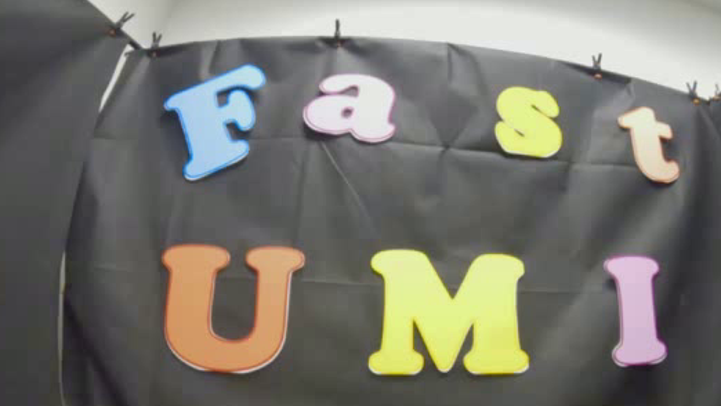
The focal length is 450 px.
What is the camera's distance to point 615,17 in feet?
5.002

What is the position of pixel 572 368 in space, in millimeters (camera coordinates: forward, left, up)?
(829, -465, -399)

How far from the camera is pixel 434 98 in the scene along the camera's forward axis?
1.149 m

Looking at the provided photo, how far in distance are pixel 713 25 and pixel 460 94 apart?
180.9 cm

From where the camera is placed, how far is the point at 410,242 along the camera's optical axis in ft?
3.237

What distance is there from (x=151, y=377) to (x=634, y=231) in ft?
4.057

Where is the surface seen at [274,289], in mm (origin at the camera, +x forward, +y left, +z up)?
(904, 183, -200)

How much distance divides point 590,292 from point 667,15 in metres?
1.767

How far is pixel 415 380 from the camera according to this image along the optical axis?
32.36 inches

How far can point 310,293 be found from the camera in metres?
0.907

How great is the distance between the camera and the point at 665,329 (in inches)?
34.55

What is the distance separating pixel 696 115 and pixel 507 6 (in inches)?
32.49

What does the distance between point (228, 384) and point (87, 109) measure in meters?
0.860

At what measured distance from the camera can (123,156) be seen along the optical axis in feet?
3.298

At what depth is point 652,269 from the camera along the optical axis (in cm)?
95.3

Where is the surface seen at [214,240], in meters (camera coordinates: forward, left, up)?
(0.951, 0.324, -0.083)

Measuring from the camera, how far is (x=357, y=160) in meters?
1.061

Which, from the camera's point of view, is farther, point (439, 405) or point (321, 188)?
point (321, 188)

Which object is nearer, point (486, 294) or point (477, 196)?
point (486, 294)

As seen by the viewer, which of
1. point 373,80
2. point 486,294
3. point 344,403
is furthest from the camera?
point 373,80

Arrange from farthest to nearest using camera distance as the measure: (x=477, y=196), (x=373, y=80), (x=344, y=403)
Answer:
(x=373, y=80), (x=477, y=196), (x=344, y=403)

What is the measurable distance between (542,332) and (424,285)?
11.45 inches

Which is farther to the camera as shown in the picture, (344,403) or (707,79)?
(707,79)
